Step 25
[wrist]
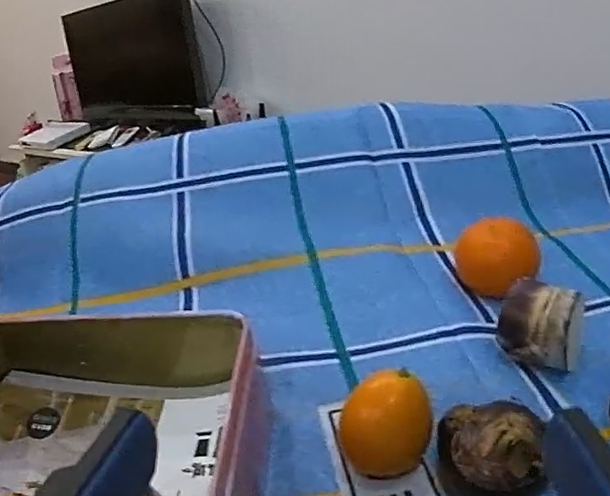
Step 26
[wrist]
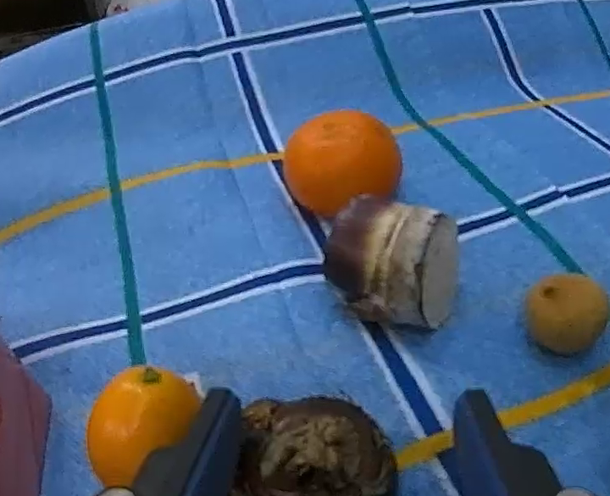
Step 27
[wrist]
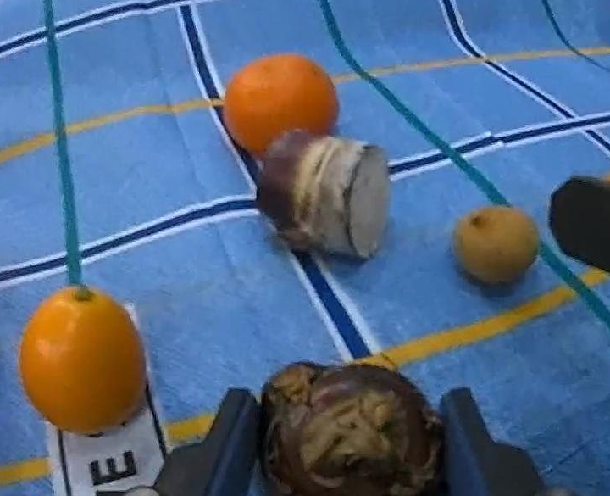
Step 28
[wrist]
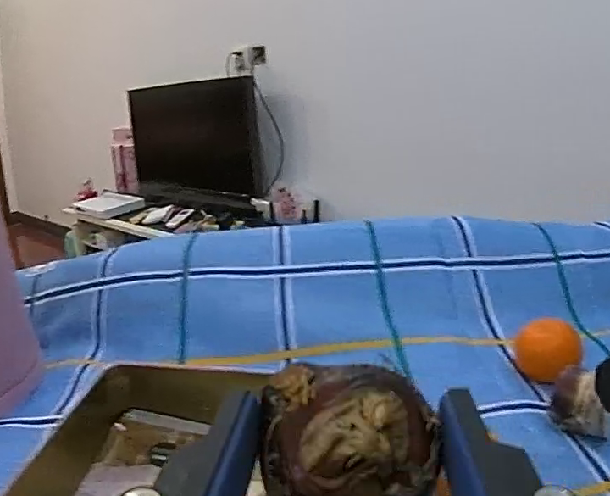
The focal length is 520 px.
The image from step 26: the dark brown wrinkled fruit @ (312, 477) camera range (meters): 0.106
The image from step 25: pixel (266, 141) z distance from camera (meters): 0.364
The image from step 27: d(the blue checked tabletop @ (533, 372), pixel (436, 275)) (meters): 0.045
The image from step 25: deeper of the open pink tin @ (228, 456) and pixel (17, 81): pixel (17, 81)
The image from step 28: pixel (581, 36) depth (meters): 1.134
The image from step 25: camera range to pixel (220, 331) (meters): 0.209
